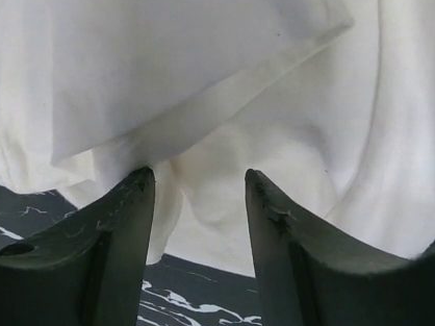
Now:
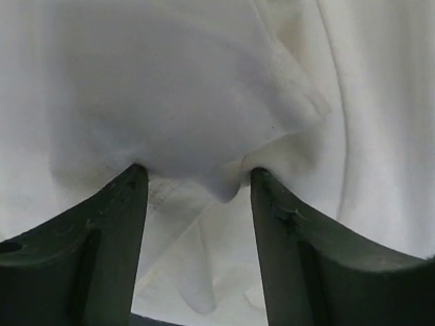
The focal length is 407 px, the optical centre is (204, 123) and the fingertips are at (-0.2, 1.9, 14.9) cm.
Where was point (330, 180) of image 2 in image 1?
[356, 102]
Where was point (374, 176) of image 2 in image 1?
[407, 101]
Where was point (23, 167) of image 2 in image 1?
[39, 70]
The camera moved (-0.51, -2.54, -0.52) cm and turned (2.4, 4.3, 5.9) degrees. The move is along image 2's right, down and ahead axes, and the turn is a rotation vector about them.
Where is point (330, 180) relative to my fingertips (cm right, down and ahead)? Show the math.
Same point in image 1: (356, 102)
Lens distortion: small
Corrected for the turn = (356, 102) rotated by (-2.4, -4.3, -5.9) degrees = (320, 106)
Parallax in y = 106 − 180 = -74 px
Pixels from centre = 106 − 123 = -17 px
Depth = (focal length × move down − pixels from centre × move ahead) ÷ parallax = (407 × (-2.54) − (-17) × (-0.52)) ÷ (-74) = (-1033.78 − 8.84) ÷ (-74) = -1042.62 ÷ (-74) = 14.1 cm
Right of the camera = (x − centre x) × depth ÷ focal length = (330 − 204) × 14.1 ÷ 407 = 4.4 cm
Down from the camera = (y − centre y) × depth ÷ focal length = (180 − 123) × 14.1 ÷ 407 = 2.0 cm
Offset = (right, down, depth) − fingertips = (4.4, 2.0, 14.1) − (-0.2, 1.9, 14.9) = (4.6, 0.1, -0.8) cm
Would the fingertips close on that exact spot? maybe
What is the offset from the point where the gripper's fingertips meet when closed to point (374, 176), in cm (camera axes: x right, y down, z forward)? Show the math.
Same point in image 1: (407, 101)
Lens distortion: small
Corrected for the turn = (407, 101) rotated by (-2.4, -4.3, -5.9) degrees = (367, 100)
Parallax in y = 100 − 176 = -76 px
Pixels from centre = 100 − 123 = -23 px
Depth = (focal length × move down − pixels from centre × move ahead) ÷ parallax = (407 × (-2.54) − (-23) × (-0.52)) ÷ (-76) = (-1033.78 − 11.96) ÷ (-76) = -1045.74 ÷ (-76) = 13.8 cm
Right of the camera = (x − centre x) × depth ÷ focal length = (374 − 204) × 13.8 ÷ 407 = 5.8 cm
Down from the camera = (y − centre y) × depth ÷ focal length = (176 − 123) × 13.8 ÷ 407 = 1.8 cm
Offset = (right, down, depth) − fingertips = (5.8, 1.8, 13.8) − (-0.2, 1.9, 14.9) = (6.0, -0.1, -1.1) cm
Would the fingertips close on that exact spot? no
